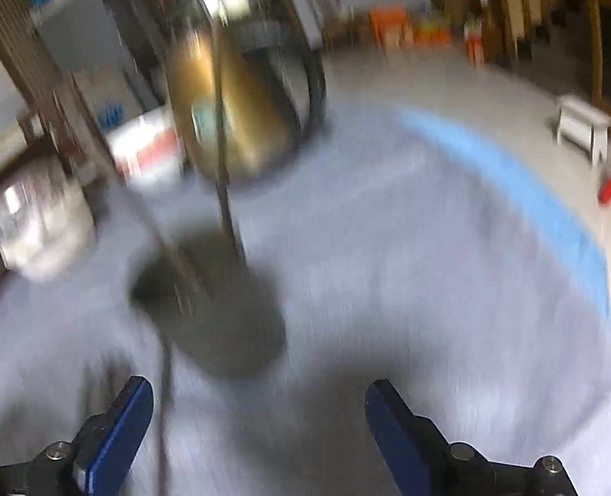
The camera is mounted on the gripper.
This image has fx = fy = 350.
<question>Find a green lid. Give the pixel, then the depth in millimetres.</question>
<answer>This image doesn't seem to have a green lid in it.</answer>
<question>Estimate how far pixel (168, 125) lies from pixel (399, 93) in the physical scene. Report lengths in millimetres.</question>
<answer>2195 mm or so.</answer>
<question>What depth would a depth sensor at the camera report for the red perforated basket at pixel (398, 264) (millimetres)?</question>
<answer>I can't tell, because I don't see any red perforated basket.</answer>
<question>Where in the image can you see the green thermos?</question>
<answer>I don't see the green thermos anywhere in the frame.</answer>
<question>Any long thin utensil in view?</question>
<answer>Yep.</answer>
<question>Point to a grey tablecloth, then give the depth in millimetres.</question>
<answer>(390, 286), 269 mm</answer>
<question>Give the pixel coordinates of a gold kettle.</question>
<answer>(233, 107)</answer>
